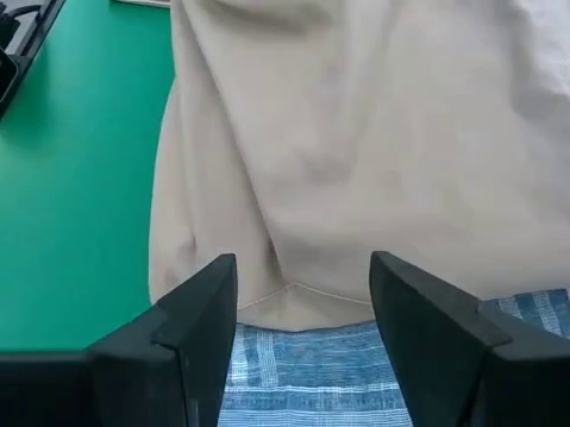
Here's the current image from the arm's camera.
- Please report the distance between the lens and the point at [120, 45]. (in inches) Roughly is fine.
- ~14 inches
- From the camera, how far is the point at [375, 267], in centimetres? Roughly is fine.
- ~11 centimetres
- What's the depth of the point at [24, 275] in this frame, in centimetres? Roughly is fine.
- ~27 centimetres
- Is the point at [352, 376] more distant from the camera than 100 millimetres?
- yes
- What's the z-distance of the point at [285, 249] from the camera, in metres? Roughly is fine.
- ~0.19 metres
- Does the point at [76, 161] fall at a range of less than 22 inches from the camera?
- yes
